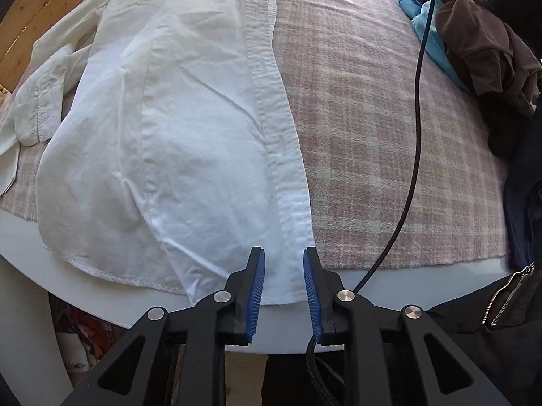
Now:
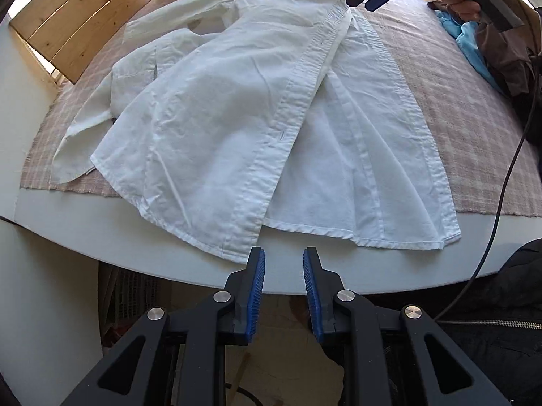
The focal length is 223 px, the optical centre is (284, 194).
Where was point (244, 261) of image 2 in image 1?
[76, 283]
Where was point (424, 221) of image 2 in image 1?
hidden
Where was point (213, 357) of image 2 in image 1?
on the gripper
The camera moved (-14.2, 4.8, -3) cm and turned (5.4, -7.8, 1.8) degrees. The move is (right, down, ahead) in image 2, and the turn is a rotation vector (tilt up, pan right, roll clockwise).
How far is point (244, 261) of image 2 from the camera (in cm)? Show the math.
In image 1: (76, 283)
Lens distortion: too large to triangulate
Estimated depth ≈ 17.2 cm
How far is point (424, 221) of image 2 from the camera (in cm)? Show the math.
In image 1: hidden, so can't triangulate
Estimated depth ≈ 18.6 cm
